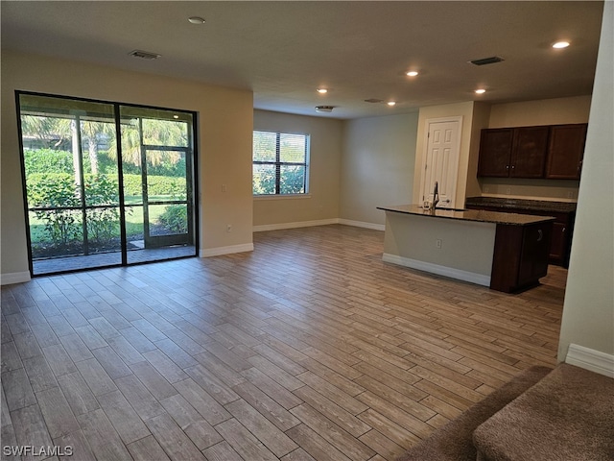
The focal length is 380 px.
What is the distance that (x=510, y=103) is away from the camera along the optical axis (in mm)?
6594

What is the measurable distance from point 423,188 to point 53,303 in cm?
618

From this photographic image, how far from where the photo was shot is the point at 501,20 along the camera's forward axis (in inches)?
117

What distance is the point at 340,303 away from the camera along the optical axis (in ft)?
13.1

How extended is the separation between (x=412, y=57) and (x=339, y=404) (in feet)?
11.2

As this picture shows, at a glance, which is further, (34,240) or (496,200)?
(496,200)

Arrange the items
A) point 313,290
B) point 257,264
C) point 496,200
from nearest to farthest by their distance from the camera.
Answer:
1. point 313,290
2. point 257,264
3. point 496,200

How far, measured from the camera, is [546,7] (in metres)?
2.73

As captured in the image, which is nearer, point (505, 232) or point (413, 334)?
point (413, 334)

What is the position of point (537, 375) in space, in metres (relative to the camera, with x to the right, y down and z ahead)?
(1.59, 0.99, 2.62)

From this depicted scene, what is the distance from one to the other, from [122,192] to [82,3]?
275 cm

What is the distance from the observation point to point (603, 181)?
79.1 inches

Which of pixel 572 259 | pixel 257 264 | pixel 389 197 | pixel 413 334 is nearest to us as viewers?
pixel 572 259

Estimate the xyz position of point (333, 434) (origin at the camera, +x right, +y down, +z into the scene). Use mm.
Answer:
(141, 1093, 2039)

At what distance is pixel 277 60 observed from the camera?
167 inches

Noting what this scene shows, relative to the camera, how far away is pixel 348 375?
103 inches

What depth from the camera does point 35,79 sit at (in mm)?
4312

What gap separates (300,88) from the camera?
5.75m

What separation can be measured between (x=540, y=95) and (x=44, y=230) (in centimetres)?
725

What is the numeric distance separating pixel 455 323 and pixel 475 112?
14.5 feet

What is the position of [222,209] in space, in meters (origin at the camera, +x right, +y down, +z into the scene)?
(-1.36, -0.33, 6.10)

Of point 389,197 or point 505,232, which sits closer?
point 505,232

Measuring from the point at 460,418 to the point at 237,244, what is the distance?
4801 mm
